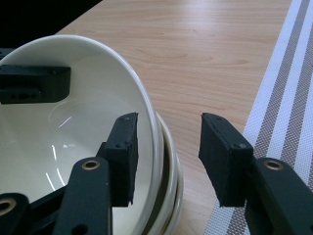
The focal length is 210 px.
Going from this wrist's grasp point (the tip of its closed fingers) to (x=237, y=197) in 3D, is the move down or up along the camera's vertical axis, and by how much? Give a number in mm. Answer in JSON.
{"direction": "down", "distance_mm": 23}

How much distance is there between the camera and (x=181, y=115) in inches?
10.01

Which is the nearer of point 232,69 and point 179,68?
point 232,69

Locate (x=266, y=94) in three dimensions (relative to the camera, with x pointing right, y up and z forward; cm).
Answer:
(12.6, 2.6, 24.5)

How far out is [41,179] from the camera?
0.151m

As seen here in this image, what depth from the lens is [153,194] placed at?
79 mm

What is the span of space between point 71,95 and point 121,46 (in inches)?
11.28

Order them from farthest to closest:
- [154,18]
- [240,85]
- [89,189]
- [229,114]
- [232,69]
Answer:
[154,18]
[232,69]
[240,85]
[229,114]
[89,189]

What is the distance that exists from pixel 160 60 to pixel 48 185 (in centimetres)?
25.2

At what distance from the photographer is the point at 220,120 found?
0.094 meters

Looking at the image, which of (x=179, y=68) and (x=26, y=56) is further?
(x=179, y=68)

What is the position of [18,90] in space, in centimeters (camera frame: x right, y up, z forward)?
(-7.8, 1.5, 11.7)

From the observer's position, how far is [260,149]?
202mm

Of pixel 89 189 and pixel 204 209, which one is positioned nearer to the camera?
pixel 89 189

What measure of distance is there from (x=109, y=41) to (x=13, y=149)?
34.0cm

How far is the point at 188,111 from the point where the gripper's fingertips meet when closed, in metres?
0.146

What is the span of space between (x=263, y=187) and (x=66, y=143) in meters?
0.141

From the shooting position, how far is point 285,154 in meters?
0.194

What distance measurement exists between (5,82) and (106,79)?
56 mm

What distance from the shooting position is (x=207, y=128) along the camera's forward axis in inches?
3.65

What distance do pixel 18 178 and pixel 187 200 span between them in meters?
0.131

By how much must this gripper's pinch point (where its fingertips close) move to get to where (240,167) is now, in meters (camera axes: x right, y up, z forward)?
(0.023, -0.011, -0.038)

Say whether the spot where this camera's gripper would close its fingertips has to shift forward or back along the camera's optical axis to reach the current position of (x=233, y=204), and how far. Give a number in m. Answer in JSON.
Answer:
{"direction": "back", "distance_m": 0.034}

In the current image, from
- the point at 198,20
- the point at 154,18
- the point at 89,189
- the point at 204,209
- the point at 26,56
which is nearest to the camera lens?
the point at 89,189

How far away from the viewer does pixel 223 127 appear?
8.7 cm

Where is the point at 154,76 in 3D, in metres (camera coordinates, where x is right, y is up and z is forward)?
(-0.004, 0.060, 0.317)

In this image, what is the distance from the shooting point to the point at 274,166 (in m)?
0.070
